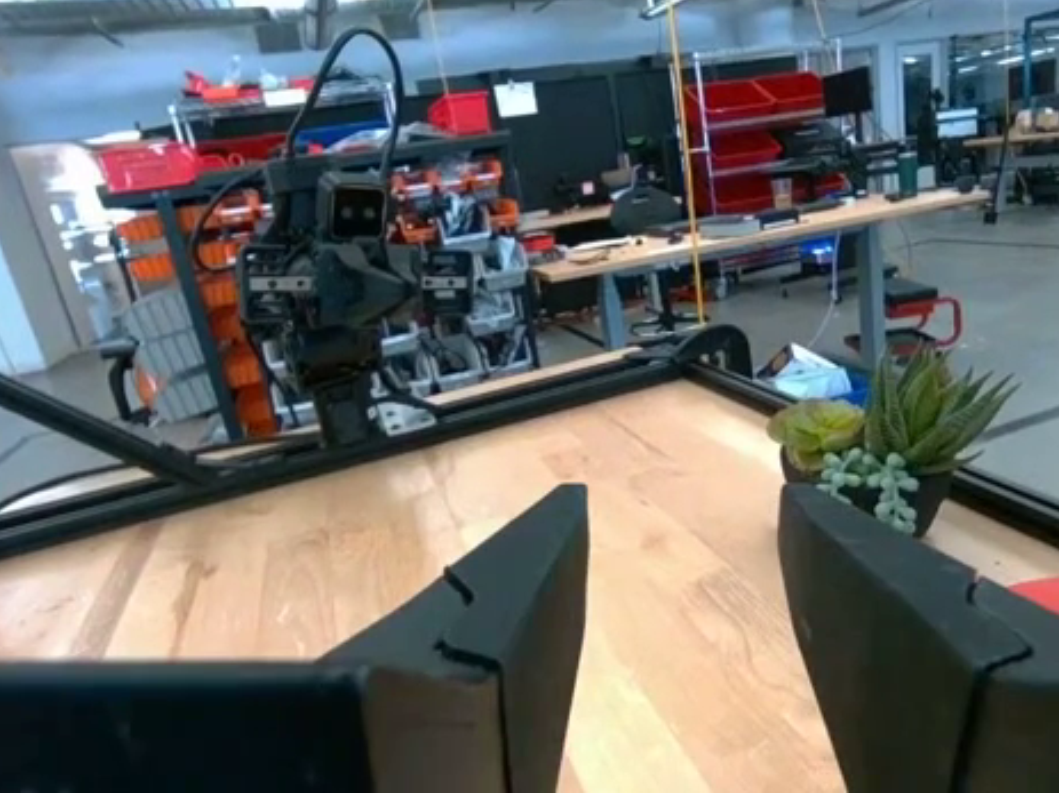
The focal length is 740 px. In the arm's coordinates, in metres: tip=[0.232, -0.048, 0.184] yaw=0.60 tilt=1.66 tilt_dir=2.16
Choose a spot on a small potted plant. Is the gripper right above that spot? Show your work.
Small potted plant: at (934, 407)
Going straight down, the gripper lands: below the picture
Offset right in the picture ~ 0.151 m
Offset up in the picture ~ 0.286 m
Picture right, in the arm's axes = (cos(yaw), sin(yaw)) = (cos(0.60), sin(0.60)) = (0.825, 0.565)
Picture up, in the arm's axes = (-sin(yaw), cos(yaw)) = (-0.565, 0.825)
Move = offset right * picture right + offset up * picture up = 0.151 * (0.825, 0.565) + 0.286 * (-0.565, 0.825) = (-0.037, 0.321) m
Target = tip + move = (0.232, -0.048) + (-0.037, 0.321) = (0.195, 0.273) m
Length of the move = sqrt((-0.037)**2 + 0.321**2) = 0.323 m
Lined up (within 0.02 m)? 0.323 >= 0.02, so no
